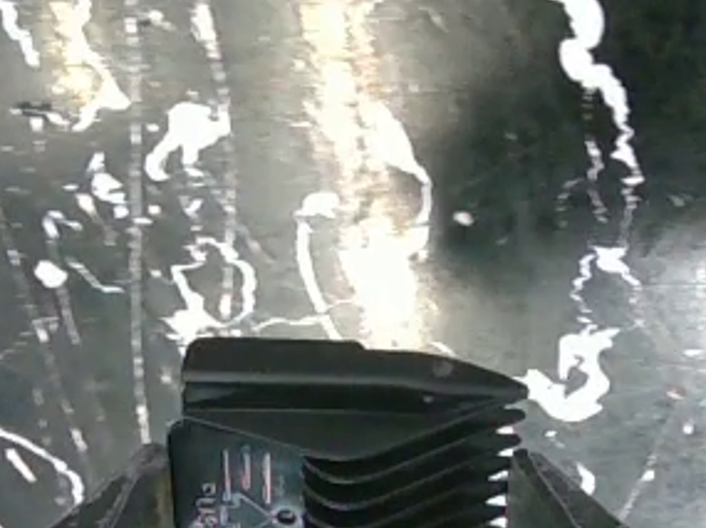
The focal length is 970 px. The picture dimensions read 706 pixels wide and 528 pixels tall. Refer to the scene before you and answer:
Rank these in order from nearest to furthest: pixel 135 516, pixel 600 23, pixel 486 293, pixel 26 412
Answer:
pixel 135 516 → pixel 600 23 → pixel 486 293 → pixel 26 412

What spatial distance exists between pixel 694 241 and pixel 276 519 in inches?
3.56

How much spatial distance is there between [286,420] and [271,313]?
0.078m

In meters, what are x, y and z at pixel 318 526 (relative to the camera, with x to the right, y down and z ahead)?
(-0.005, 0.036, 0.131)

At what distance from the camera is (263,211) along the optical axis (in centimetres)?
19.8

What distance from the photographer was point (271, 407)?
0.440 feet

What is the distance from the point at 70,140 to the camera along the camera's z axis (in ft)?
0.674

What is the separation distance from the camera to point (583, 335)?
187 mm

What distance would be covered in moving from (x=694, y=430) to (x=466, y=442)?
7.3cm

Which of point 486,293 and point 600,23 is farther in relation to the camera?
point 486,293

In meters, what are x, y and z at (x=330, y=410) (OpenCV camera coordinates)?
(-0.003, 0.020, 0.134)

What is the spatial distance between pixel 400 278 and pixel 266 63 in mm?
49

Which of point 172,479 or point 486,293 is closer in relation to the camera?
point 172,479

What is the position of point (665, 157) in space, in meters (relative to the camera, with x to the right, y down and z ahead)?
(0.054, -0.018, 0.167)

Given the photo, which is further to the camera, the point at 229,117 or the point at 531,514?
the point at 229,117

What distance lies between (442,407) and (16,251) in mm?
129

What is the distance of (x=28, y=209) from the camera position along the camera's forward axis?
8.56 inches

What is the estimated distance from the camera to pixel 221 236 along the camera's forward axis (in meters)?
0.204

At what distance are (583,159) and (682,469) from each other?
69 mm

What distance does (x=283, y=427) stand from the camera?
0.130 metres

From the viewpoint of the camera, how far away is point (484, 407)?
13.5 centimetres

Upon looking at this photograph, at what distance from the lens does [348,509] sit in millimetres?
127

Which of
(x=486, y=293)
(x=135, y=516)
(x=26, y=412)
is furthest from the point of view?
(x=26, y=412)
